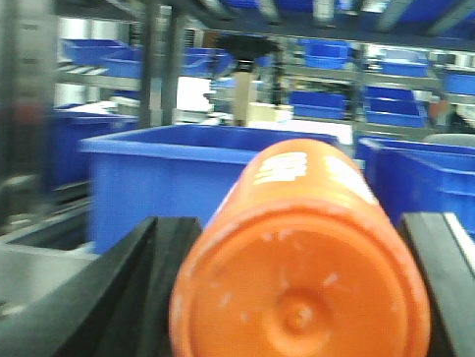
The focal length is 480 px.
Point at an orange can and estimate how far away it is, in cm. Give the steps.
Location: (300, 288)
Edge pixels: (189, 252), (410, 252)
Span in the image = 410 − 189 = 221 px
Physical span ≈ 3.9 cm
Distance = focal length × physical span ÷ span in the image = 480 × 3.9 ÷ 221 = 8.5 cm
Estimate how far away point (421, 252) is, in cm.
9.6
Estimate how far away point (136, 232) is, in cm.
11.0
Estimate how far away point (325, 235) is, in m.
0.084
